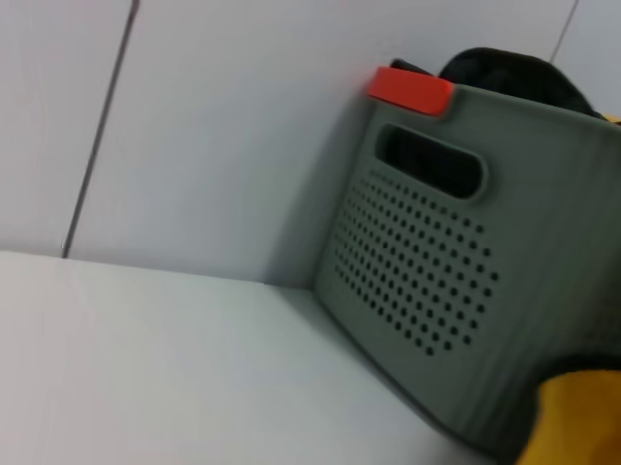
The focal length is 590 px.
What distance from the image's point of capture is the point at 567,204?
31.7 cm

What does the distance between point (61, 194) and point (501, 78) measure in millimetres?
308

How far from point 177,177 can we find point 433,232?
178mm

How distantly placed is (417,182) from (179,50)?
0.586ft

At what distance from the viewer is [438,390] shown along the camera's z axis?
372 millimetres

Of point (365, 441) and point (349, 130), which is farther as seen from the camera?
point (349, 130)

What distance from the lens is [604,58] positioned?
627 millimetres

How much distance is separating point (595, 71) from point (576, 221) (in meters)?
0.38

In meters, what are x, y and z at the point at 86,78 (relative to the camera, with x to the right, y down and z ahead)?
(-0.129, -0.093, 0.354)

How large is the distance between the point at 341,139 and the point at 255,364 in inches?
7.84

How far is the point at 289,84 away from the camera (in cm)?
42.5

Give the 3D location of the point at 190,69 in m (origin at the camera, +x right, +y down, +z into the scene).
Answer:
(-0.073, -0.107, 0.383)

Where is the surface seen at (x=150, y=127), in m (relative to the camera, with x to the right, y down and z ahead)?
(-0.099, -0.070, 0.385)

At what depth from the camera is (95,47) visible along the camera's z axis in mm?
350

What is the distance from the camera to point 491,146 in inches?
14.14

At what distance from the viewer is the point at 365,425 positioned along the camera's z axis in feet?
1.11

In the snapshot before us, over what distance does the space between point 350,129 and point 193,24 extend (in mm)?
151

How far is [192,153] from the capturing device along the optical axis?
40.8 centimetres

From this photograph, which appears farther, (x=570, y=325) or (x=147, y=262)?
(x=147, y=262)

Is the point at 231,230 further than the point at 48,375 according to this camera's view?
Yes

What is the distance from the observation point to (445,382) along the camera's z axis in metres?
0.37
